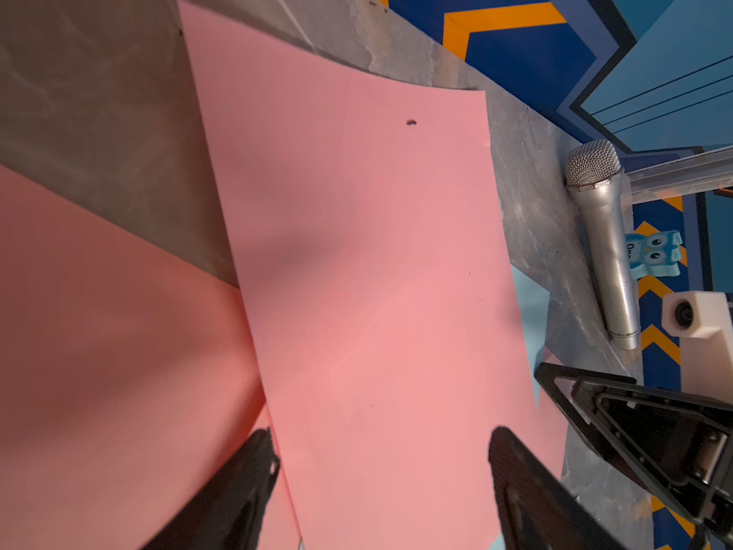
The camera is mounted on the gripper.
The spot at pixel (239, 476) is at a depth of 3.0 in.
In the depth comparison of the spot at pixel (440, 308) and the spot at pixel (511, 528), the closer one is the spot at pixel (511, 528).
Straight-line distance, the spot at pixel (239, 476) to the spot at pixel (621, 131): 20.0 in.
